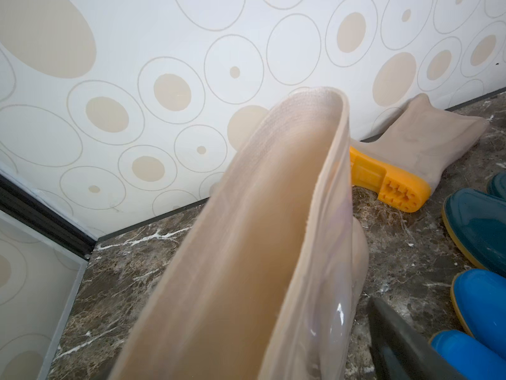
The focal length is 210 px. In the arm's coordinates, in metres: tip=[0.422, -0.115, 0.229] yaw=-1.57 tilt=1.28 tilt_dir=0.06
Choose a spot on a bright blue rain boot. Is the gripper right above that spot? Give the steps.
Bright blue rain boot: at (504, 317)
Where the gripper would land: below the picture
Error right in the picture ≈ 0.204 m
Error up in the picture ≈ 0.039 m
Picture right, in the arm's axes = (cos(yaw), sin(yaw)) = (cos(-1.57), sin(-1.57)) = (0.001, -1.000)
Picture up, in the arm's axes = (-sin(yaw), cos(yaw)) = (1.000, 0.001)
Move = error right · picture right + error up · picture up = 0.204 · (0.001, -1.000) + 0.039 · (1.000, 0.001) = (0.039, -0.204) m
New position = tip + move = (0.422, -0.115) + (0.039, -0.204) = (0.461, -0.319) m
Length of the move = √(0.039² + (-0.204)²) = 0.208 m
Lined up (within 0.02 m)? 0.208 ≥ 0.02, so no
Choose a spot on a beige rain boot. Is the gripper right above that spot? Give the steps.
Beige rain boot: at (398, 165)
Where the gripper would land: below the picture
Error right in the picture ≈ 0.176 m
Error up in the picture ≈ 0.246 m
Picture right, in the arm's axes = (cos(yaw), sin(yaw)) = (cos(-1.57), sin(-1.57)) = (0.001, -1.000)
Picture up, in the arm's axes = (-sin(yaw), cos(yaw)) = (1.000, 0.001)
Move = error right · picture right + error up · picture up = 0.176 · (0.001, -1.000) + 0.246 · (1.000, 0.001) = (0.246, -0.176) m
New position = tip + move = (0.422, -0.115) + (0.246, -0.176) = (0.668, -0.291) m
Length of the move = √(0.246² + (-0.176)²) = 0.302 m
Lined up (within 0.02 m)? 0.302 ≥ 0.02, so no
